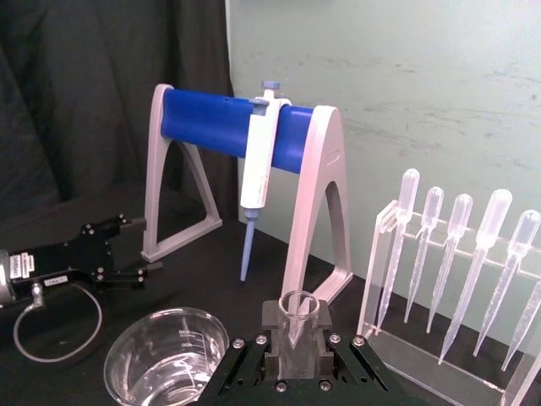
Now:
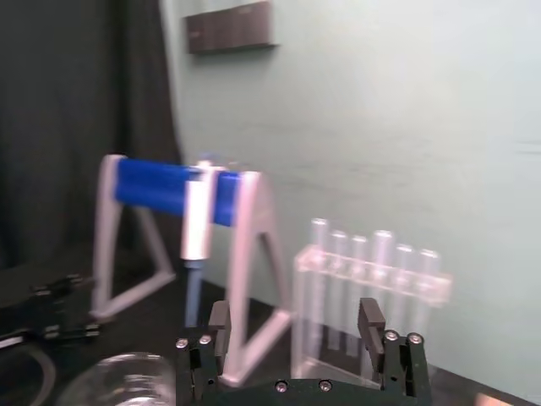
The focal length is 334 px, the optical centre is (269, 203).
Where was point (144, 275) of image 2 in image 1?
[192, 219]
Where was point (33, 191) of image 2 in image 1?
[83, 125]
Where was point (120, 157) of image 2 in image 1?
[171, 88]
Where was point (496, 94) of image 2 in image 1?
out of view
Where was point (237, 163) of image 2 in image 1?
[294, 102]
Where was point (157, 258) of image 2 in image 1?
[205, 202]
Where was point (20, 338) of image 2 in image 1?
[68, 278]
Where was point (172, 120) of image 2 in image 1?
[224, 52]
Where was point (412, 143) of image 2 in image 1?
[516, 82]
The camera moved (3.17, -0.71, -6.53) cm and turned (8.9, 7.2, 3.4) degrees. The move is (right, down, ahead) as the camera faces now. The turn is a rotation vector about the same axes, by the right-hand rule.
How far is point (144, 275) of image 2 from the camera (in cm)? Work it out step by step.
In image 1: (192, 219)
Lens distortion: small
Without the rotation = (192, 219) rotated by (-8.9, -7.2, -3.4) degrees = (147, 280)
Disparity in y = 280 − 275 = 5 px, too small to triangulate
Depth by eye ≈ 72.1 cm
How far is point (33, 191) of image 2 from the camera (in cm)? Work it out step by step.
In image 1: (83, 125)
Lens distortion: small
Without the rotation = (83, 125) rotated by (-8.9, -7.2, -3.4) degrees = (25, 187)
Disparity in x = 25 − 33 = -8 px, too small to triangulate
Depth by eye ≈ 77.5 cm
